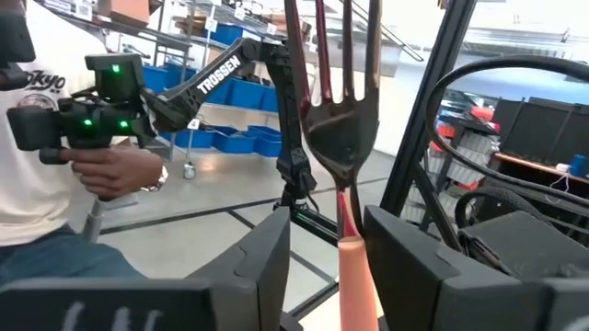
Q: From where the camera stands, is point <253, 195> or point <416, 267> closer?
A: Point <416, 267>
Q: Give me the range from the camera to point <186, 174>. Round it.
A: Roughly 3.0 m
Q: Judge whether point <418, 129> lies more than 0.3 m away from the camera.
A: Yes
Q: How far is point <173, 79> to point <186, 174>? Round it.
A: Roughly 0.9 m
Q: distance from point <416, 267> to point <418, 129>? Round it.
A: Roughly 0.5 m
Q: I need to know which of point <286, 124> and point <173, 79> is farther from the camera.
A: Point <173, 79>
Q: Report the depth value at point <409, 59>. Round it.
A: Roughly 4.0 m
